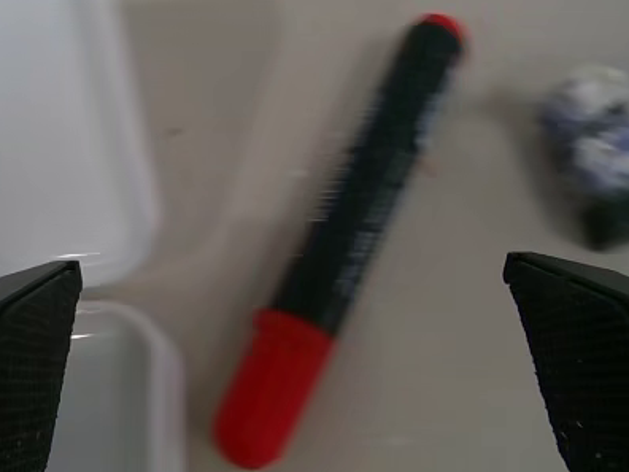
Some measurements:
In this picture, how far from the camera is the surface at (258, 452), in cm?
13.7 centimeters
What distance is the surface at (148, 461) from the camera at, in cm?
13.3 centimeters
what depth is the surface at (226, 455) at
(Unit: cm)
13.9 centimeters
